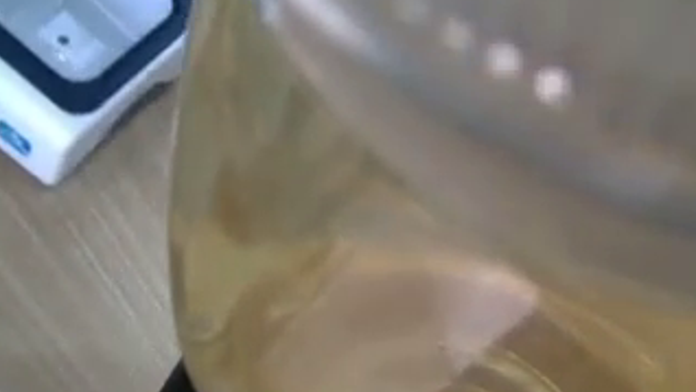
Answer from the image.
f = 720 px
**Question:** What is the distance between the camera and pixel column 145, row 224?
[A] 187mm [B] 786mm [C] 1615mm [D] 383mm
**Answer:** [D] 383mm

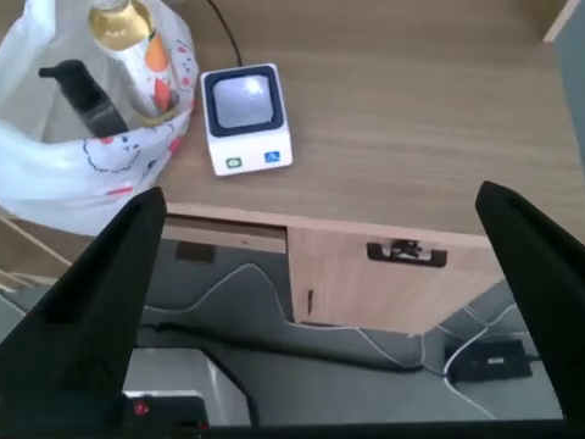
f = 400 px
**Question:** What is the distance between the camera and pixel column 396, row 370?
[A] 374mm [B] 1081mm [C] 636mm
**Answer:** [B] 1081mm

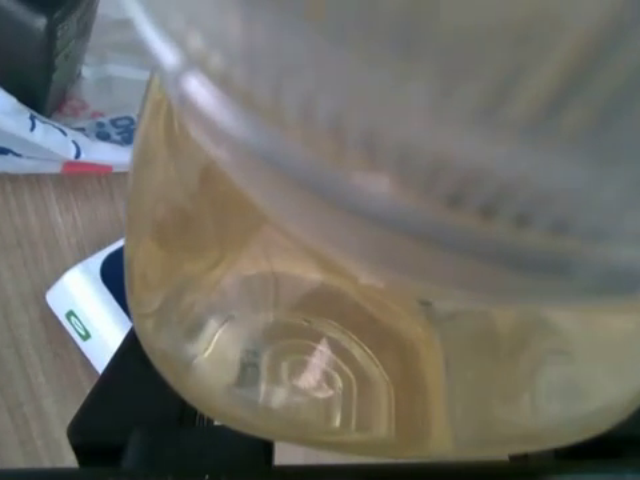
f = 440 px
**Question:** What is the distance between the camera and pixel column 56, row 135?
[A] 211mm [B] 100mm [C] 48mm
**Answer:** [A] 211mm

